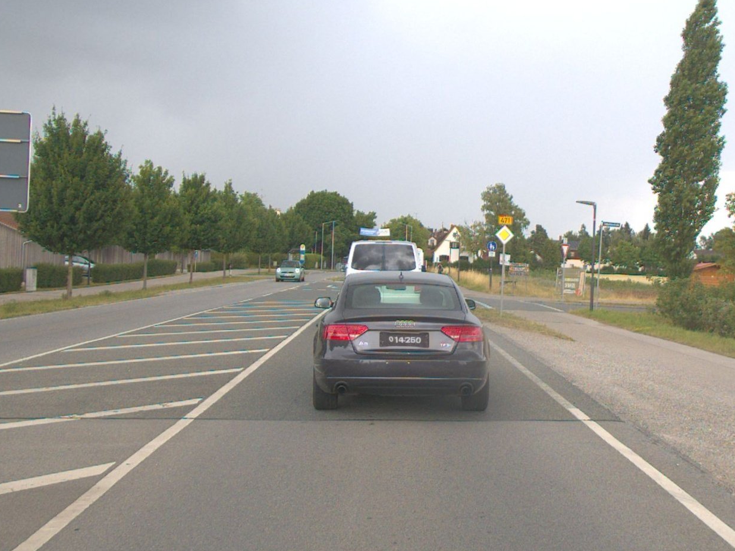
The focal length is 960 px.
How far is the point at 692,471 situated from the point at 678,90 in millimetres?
43737

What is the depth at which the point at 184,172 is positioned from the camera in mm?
65161

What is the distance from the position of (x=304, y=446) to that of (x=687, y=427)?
402 cm

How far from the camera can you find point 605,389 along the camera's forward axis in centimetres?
1196

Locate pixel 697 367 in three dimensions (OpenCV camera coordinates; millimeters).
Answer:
(5741, 1533, 16481)

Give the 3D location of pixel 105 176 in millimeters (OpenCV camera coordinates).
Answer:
(-11001, -3982, 40896)

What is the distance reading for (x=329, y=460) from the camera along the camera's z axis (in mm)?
7385

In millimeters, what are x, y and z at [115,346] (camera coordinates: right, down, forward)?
(-4319, 1160, 16732)

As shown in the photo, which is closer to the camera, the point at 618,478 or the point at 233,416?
the point at 618,478

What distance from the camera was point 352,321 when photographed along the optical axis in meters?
9.03

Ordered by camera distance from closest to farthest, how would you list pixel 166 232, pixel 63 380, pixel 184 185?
pixel 63 380
pixel 166 232
pixel 184 185

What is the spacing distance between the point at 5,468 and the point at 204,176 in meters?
59.4

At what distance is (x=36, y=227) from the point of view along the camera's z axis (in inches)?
1570

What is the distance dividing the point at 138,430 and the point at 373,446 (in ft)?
7.18

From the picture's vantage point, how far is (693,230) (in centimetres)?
4731

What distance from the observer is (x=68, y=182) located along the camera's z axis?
131 feet

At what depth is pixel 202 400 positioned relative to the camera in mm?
10488

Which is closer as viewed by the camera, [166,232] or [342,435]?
[342,435]

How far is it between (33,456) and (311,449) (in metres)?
2.12

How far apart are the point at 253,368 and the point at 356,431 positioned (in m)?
5.24

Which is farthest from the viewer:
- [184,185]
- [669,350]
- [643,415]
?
[184,185]

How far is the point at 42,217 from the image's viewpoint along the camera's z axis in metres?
39.8

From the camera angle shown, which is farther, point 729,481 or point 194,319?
point 194,319
